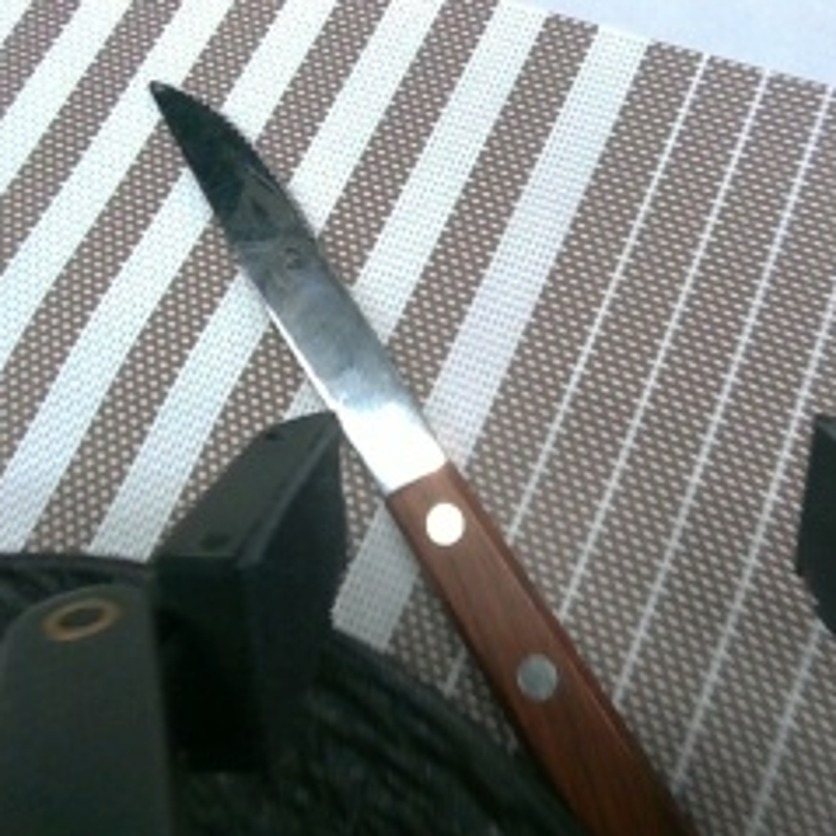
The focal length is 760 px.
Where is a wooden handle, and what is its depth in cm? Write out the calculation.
Pixel: (568, 725)
Edges: (493, 695), (572, 643)
Size in the image = √((572 - 493)² + (695 - 643)²) = 95 px
Actual size ≈ 1.4 cm
Depth = focal length · actual size / size in the image = 760 · 1.4 / 95 = 11.2 cm
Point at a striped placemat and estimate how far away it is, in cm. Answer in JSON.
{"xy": [676, 250], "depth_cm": 14.2}
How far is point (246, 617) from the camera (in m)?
0.07
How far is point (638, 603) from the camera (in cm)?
12.3
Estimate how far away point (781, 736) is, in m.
0.12
